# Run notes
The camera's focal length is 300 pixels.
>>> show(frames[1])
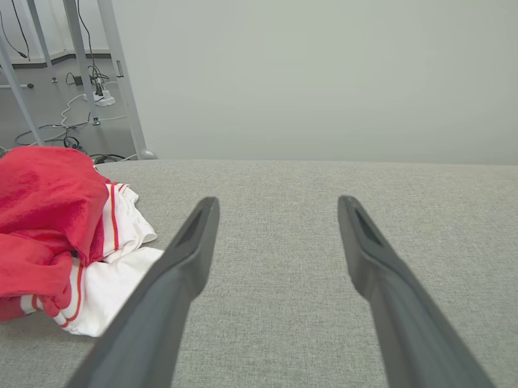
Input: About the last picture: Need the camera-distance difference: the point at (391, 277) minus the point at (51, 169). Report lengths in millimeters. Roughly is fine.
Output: -179
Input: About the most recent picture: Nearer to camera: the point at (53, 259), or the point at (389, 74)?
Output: point at (53, 259)
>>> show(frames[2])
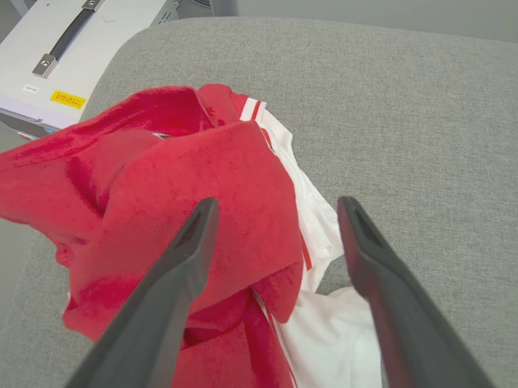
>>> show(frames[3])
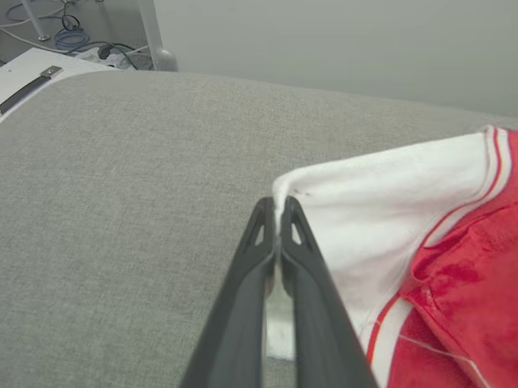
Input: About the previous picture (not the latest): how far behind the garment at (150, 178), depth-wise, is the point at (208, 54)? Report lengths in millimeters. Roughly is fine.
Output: 172
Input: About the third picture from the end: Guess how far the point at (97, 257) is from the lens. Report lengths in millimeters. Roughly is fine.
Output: 275
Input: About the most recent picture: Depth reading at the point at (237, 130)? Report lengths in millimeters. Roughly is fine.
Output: 268
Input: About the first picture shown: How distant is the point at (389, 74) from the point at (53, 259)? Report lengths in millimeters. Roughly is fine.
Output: 618
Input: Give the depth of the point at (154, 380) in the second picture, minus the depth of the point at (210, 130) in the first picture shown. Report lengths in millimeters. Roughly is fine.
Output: -641
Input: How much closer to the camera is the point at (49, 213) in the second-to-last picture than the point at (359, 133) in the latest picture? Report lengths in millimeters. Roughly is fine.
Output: 128
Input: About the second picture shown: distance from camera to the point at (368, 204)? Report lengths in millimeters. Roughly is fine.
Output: 212
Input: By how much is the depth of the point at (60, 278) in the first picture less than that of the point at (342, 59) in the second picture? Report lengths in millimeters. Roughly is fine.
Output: 45
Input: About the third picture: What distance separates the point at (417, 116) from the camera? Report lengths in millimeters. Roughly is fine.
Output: 300
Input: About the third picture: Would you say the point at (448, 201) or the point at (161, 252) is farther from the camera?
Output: point at (161, 252)
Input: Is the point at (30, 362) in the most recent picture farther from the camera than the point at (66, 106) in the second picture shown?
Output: No.
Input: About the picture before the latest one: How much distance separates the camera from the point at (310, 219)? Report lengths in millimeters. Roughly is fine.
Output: 190
